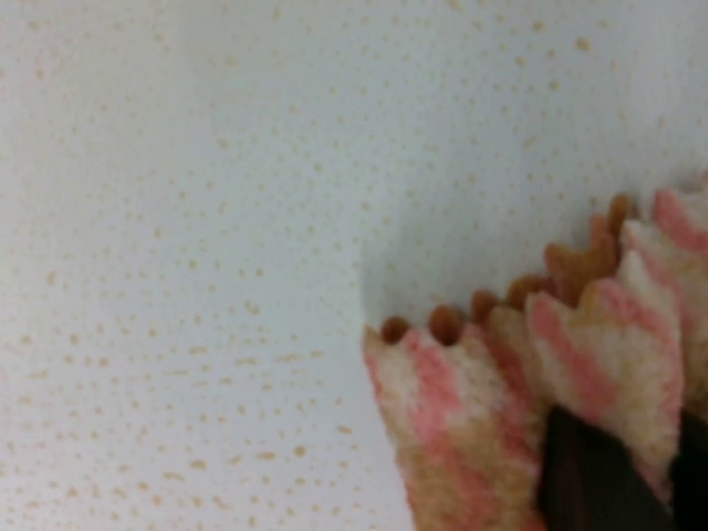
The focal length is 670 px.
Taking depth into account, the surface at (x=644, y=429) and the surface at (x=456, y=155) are 6.5cm apart.
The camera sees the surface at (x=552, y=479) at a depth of 8.9cm.
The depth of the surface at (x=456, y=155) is 13.9cm.
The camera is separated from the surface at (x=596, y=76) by 13.8cm.
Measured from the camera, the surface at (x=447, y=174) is 13.9cm away.
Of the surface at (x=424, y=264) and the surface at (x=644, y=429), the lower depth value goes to the surface at (x=644, y=429).
